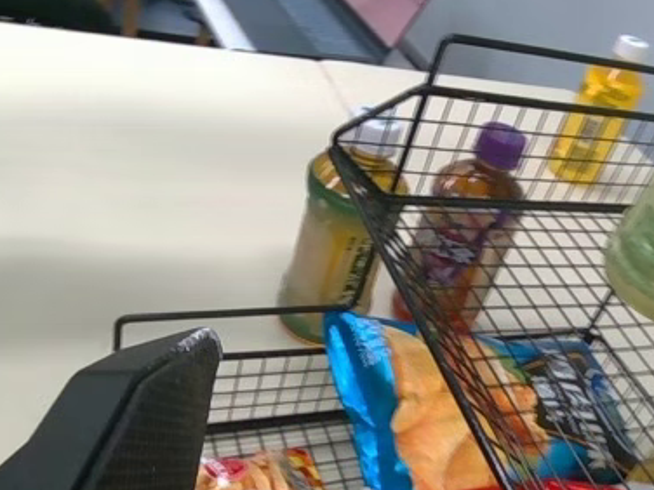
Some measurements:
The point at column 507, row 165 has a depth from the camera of 38 cm.
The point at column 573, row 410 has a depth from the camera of 30 cm.
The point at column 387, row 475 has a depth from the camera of 28 cm.
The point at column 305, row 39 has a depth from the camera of 111 cm.
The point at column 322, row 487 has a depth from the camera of 32 cm.
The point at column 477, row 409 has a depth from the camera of 18 cm.
